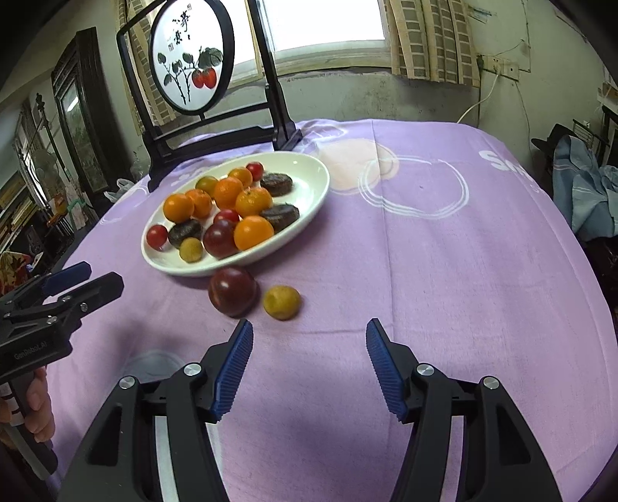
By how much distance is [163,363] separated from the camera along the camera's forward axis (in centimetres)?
17.1

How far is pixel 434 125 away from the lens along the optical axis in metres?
0.392

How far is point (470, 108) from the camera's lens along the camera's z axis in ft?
2.028

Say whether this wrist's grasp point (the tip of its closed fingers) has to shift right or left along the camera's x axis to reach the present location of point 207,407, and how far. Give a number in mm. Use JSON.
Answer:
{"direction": "left", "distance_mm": 33}

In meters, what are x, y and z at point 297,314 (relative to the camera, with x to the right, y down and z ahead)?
(-0.011, 0.041, 0.190)

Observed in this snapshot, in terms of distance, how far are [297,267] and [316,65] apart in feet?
3.182

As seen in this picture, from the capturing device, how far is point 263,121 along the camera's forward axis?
0.969 metres

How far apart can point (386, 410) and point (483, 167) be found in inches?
14.01

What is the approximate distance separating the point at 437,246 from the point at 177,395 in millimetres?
223

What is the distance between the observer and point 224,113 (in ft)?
1.251

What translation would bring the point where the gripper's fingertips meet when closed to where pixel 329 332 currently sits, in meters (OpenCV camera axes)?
(0.013, 0.015, 0.045)

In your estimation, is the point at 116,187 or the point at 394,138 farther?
the point at 116,187

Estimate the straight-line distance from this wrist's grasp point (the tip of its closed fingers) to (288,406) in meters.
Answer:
0.064

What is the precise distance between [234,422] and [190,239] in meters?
0.187

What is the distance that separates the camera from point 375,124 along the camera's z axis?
41.8cm

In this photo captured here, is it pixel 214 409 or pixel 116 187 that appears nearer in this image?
pixel 214 409

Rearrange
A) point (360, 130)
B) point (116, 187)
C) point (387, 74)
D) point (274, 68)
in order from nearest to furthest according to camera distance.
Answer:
point (274, 68), point (360, 130), point (387, 74), point (116, 187)

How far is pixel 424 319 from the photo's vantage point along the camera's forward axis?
162 mm

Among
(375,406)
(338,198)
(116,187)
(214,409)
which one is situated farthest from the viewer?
(116,187)

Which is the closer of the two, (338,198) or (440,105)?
(338,198)

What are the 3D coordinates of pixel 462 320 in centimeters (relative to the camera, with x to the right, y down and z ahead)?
(11.6, 4.4, 15.2)

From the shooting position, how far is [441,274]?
0.182 m

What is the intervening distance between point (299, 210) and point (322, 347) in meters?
0.163

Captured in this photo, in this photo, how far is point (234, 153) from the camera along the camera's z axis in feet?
1.514

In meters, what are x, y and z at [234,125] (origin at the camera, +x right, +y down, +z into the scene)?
(-0.378, -0.686, 1.000)

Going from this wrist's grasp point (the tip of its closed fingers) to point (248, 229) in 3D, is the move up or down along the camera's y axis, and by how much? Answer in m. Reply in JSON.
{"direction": "up", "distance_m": 0.066}

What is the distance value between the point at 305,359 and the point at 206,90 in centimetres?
47.4
